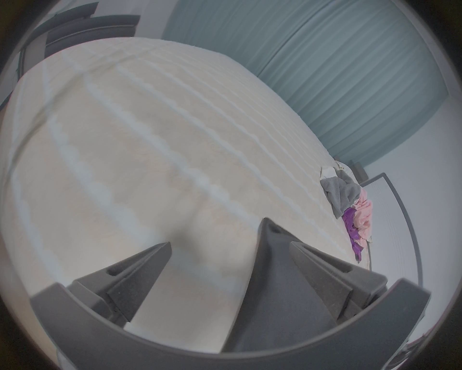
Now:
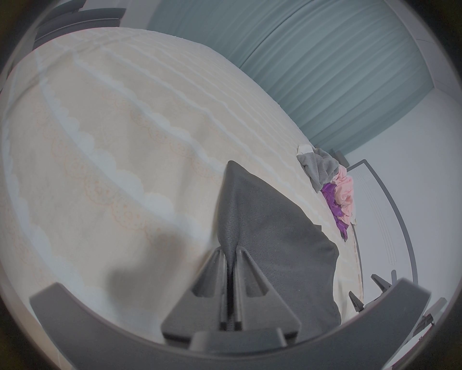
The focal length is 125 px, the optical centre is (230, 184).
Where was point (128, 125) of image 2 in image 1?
[168, 191]
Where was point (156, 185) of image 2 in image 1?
[207, 259]
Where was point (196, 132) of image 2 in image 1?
[235, 187]
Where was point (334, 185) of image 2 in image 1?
[354, 209]
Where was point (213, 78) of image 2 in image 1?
[240, 100]
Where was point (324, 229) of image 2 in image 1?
[341, 256]
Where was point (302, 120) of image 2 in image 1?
[321, 129]
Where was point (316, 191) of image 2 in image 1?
[336, 218]
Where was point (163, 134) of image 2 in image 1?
[205, 198]
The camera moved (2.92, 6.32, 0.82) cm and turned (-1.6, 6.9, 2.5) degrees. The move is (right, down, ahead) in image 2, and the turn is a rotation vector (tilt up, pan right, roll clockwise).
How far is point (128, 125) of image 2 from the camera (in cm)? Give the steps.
Match in image 1: (168, 191)
Lens distortion: too large to triangulate
Estimated depth ≈ 9.2 cm
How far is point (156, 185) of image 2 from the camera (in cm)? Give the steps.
Match in image 1: (207, 259)
Lens distortion: too large to triangulate
Estimated depth ≈ 9.0 cm
